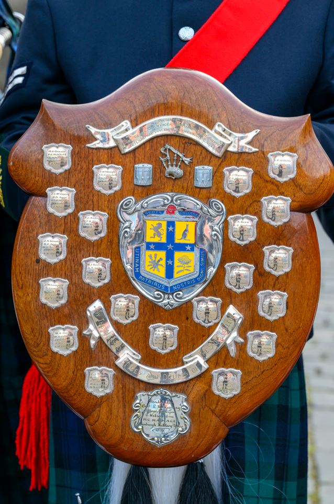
> Checking: how far is the red tassel cord @ (x=34, y=428) from my camera right now? Use meters. Reply in plain English.
From the viewpoint of this photo, the red tassel cord @ (x=34, y=428) is 1.69 metres away.
> Which is the more distant of the surface at (x=132, y=57) and the surface at (x=291, y=174)? Reply in plain English.
Of the surface at (x=132, y=57) and the surface at (x=291, y=174), the one sitting further away is the surface at (x=132, y=57).
> What is the depth value of the small silver plaque @ (x=160, y=415)? Use meters. Reply in plain English.
From the lens, the small silver plaque @ (x=160, y=415) is about 1.34 metres away.
> What's the depth to the curved silver scroll banner @ (x=172, y=128)? Use meters. Reply in plain English.
Measured from the camera, the curved silver scroll banner @ (x=172, y=128) is 1.32 metres away.
